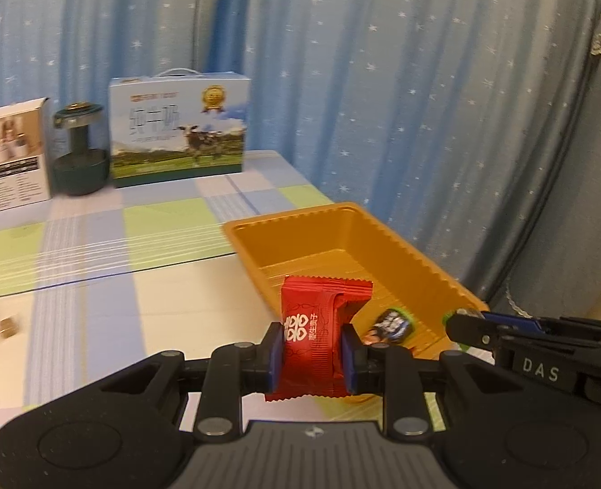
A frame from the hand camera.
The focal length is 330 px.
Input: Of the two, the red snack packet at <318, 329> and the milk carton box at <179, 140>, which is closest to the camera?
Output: the red snack packet
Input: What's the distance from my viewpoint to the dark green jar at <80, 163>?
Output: around 51.4 centimeters
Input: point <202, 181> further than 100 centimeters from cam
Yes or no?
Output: no
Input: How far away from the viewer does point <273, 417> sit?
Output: around 27.5 centimeters
